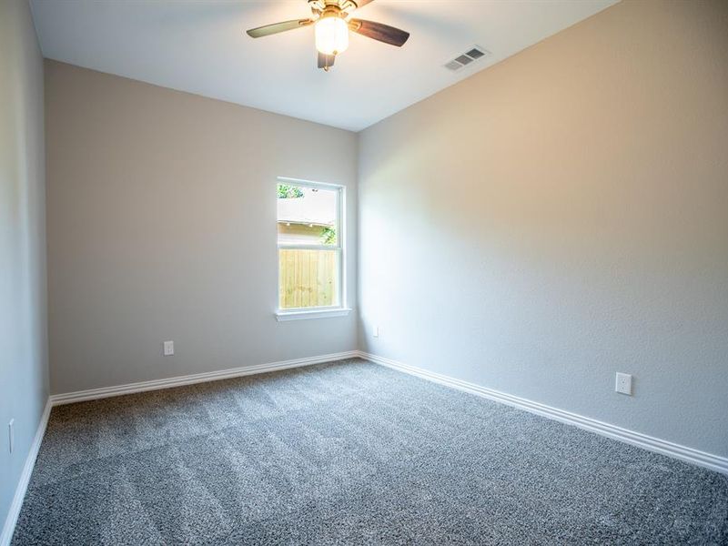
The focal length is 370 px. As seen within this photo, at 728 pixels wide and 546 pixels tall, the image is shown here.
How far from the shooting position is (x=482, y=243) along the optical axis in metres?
3.06

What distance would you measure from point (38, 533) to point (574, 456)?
2.57 m

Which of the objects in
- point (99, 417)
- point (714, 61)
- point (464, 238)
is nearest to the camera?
point (714, 61)

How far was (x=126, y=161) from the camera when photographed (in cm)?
300

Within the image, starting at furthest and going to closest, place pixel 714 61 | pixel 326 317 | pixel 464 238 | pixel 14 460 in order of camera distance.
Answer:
pixel 326 317 → pixel 464 238 → pixel 714 61 → pixel 14 460

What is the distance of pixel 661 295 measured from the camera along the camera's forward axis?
219 cm

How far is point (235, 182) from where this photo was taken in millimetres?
3522

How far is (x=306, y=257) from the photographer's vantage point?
4084mm

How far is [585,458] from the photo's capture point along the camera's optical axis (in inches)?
83.6

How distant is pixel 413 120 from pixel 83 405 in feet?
12.2

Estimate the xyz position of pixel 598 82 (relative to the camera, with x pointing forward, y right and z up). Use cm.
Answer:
(239, 146, 119)

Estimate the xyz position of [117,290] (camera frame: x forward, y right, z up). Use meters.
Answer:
(2.99, -2.03, -0.15)

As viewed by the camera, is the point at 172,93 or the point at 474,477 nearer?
the point at 474,477

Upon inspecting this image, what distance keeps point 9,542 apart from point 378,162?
3810 mm

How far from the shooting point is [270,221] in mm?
3752

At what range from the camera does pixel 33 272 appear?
86.3 inches

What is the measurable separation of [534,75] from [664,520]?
2668 mm

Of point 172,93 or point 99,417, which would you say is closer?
point 99,417

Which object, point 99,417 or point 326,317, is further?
point 326,317

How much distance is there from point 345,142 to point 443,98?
1291 millimetres

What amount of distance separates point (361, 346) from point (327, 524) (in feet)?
9.21

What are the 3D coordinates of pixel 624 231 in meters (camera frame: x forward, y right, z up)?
(2.31, 1.57, 0.25)

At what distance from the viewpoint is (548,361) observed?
2670 millimetres
